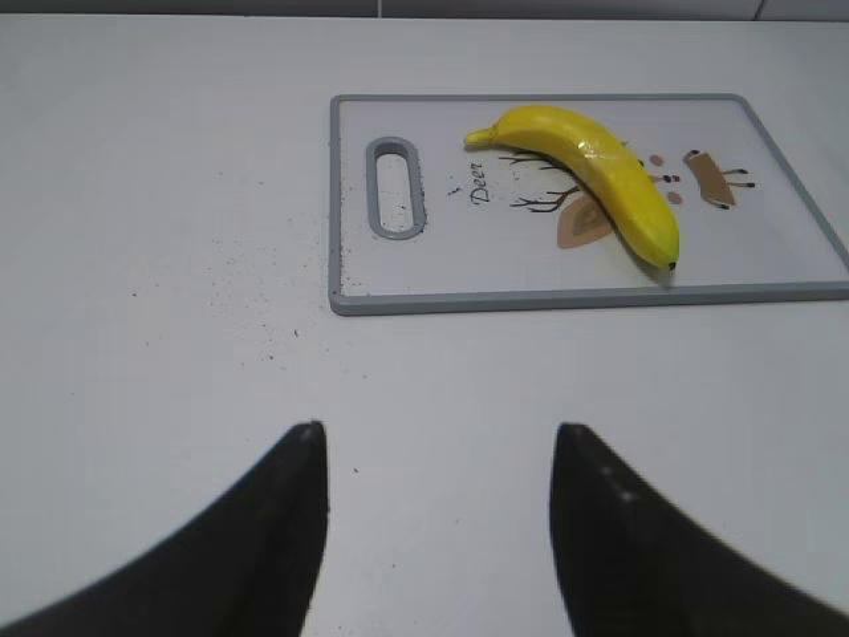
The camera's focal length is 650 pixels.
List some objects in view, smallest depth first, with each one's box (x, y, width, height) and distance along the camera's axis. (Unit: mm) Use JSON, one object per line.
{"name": "yellow banana", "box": [466, 106, 213, 163], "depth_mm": 446}
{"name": "gray cutting board", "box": [329, 96, 520, 219], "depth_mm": 454}

